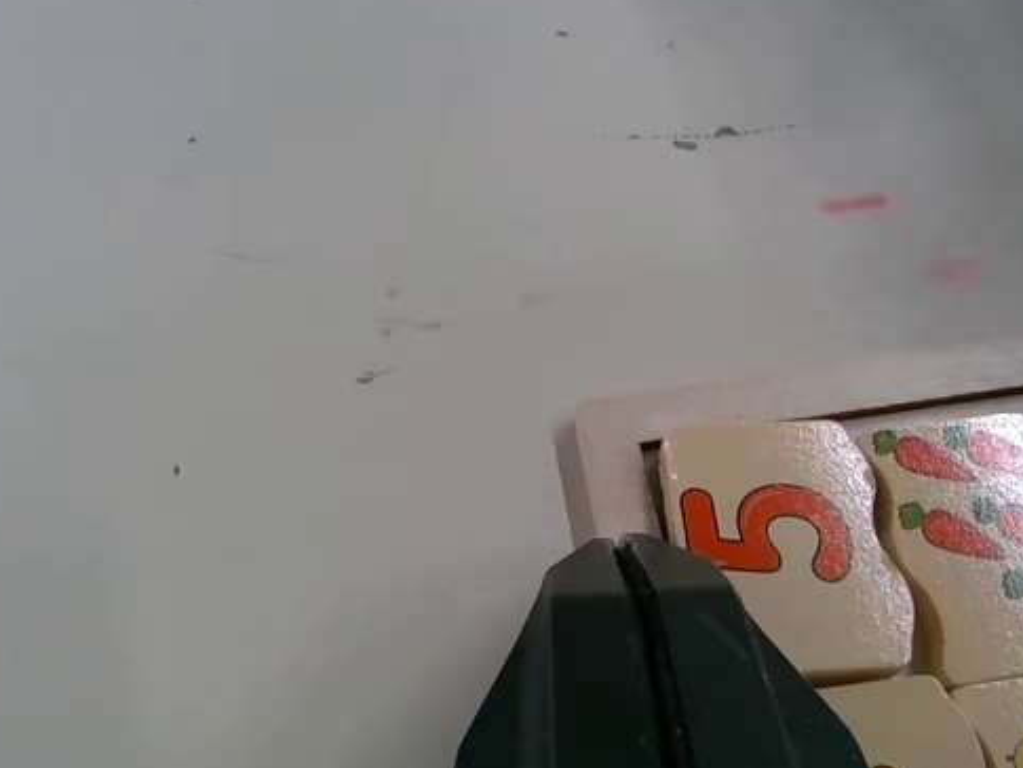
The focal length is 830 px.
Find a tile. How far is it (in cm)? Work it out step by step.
Pixel: (775, 498)
Edge pixels: (745, 428), (827, 681)
Span in pixels = √((827 − 745)² + (681 − 428)²) = 266 px
Real span ≈ 3.7 cm
Depth = focal length × real span ÷ span in pixels = 830 × 3.7 ÷ 266 = 11.5 cm
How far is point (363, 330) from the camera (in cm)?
13.0
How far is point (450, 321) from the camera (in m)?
0.130
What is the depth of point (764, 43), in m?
0.163
